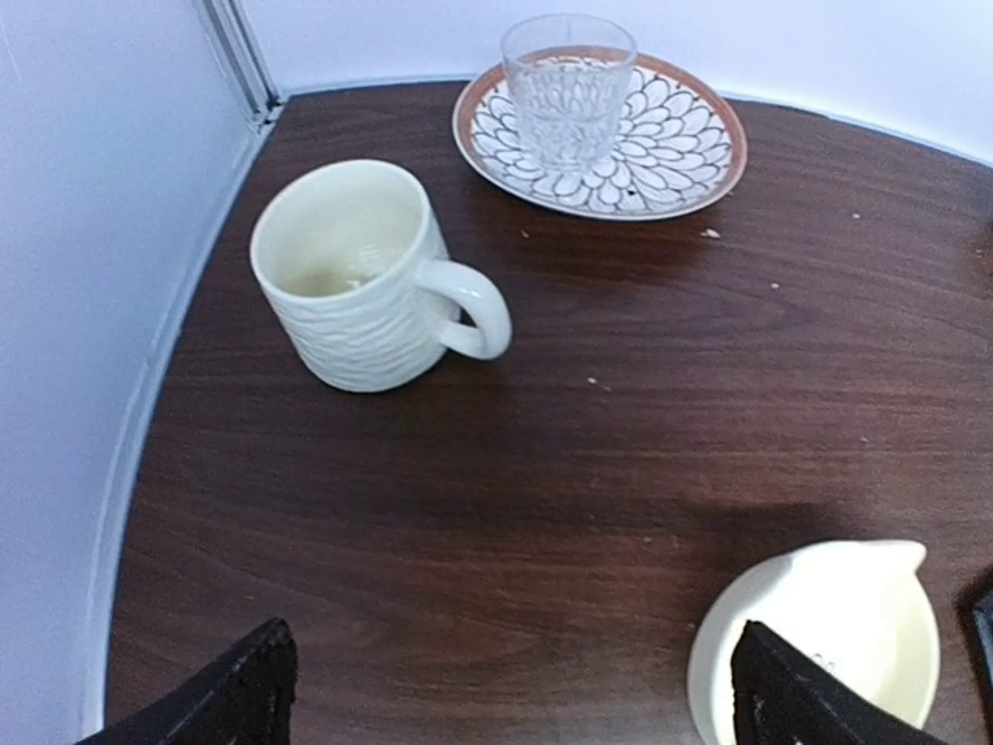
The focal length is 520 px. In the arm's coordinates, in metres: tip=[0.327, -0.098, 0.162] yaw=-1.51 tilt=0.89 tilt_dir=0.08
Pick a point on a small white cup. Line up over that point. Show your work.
Small white cup: at (363, 287)
Spot straight below the gripper: (523, 640)
Offset right in the picture ≈ -0.067 m
Offset up in the picture ≈ 0.138 m
Picture right, in the arm's axes = (cos(yaw), sin(yaw)) = (cos(-1.51), sin(-1.51)) = (0.061, -0.998)
Picture up, in the arm's axes = (-sin(yaw), cos(yaw)) = (0.998, 0.061)
Move = offset right · picture right + offset up · picture up = -0.067 · (0.061, -0.998) + 0.138 · (0.998, 0.061) = (0.134, 0.075) m
Goal = tip + move = (0.327, -0.098) + (0.134, 0.075) = (0.461, -0.023) m
Distance to move = √(0.134² + 0.075²) = 0.154 m
Already lined up (within 0.02 m)? 0.154 ≥ 0.02, so no
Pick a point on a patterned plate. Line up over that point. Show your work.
Patterned plate: at (677, 159)
Spot straight below the gripper: (523, 640)
Offset right in the picture ≈ 0.115 m
Offset up in the picture ≈ 0.309 m
Picture right, in the arm's axes = (cos(yaw), sin(yaw)) = (cos(-1.51), sin(-1.51)) = (0.061, -0.998)
Picture up, in the arm's axes = (-sin(yaw), cos(yaw)) = (0.998, 0.061)
Move = offset right · picture right + offset up · picture up = 0.115 · (0.061, -0.998) + 0.309 · (0.998, 0.061) = (0.315, -0.096) m
Goal = tip + move = (0.327, -0.098) + (0.315, -0.096) = (0.642, -0.194) m
Distance to move = √(0.315² + (-0.096)²) = 0.329 m
Already lined up (within 0.02 m)? 0.329 ≥ 0.02, so no
